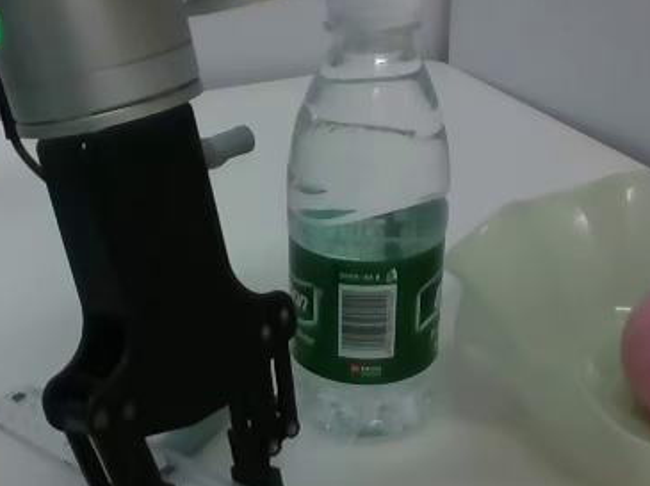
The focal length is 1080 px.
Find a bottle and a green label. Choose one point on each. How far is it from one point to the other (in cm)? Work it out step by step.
Bottle: pixel (371, 141), depth ≈ 37.4 cm
Green label: pixel (367, 314), depth ≈ 39.5 cm
Difference across the image ≈ 6.0 cm
Depth difference = 39.5 - 37.4 = 2.1 cm
Total distance = √(difference across the image² + depth difference²) = √(6.0² + 2.1²) = 6.4 cm
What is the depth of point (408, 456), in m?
0.42
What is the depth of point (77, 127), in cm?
27.9
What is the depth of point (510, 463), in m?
0.41
